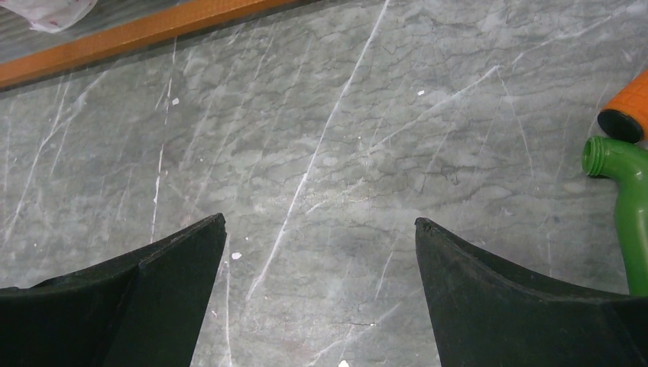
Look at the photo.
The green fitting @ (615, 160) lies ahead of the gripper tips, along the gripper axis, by 2.9 centimeters.
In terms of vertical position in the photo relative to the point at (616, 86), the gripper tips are further down.
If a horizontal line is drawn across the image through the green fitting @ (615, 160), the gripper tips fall below it.
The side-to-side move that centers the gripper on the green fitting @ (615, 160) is 14.4 centimeters right.
